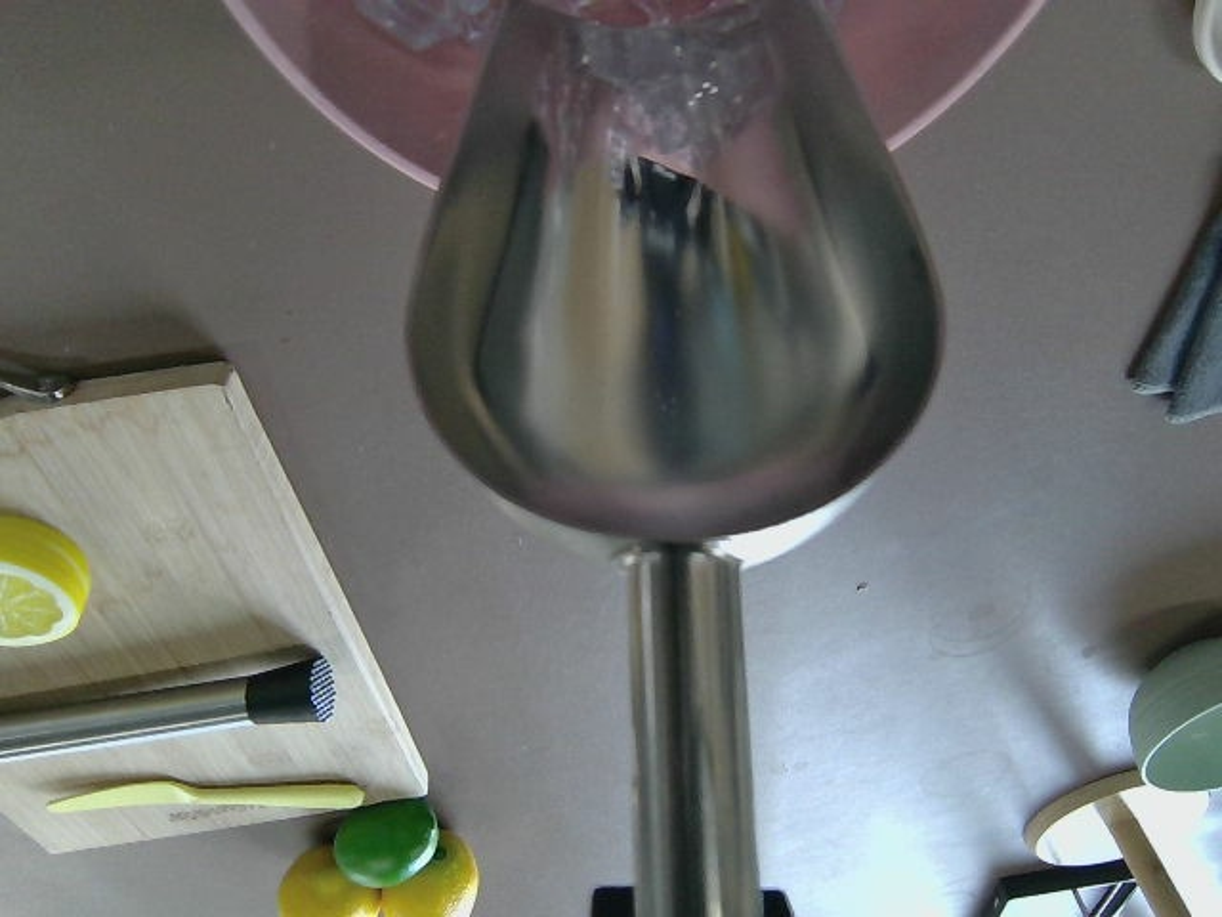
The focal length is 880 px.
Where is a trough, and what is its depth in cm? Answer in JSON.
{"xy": [678, 325], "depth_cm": 12.2}
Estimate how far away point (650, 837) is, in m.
0.096
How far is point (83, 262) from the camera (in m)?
0.315
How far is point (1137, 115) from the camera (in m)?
0.325
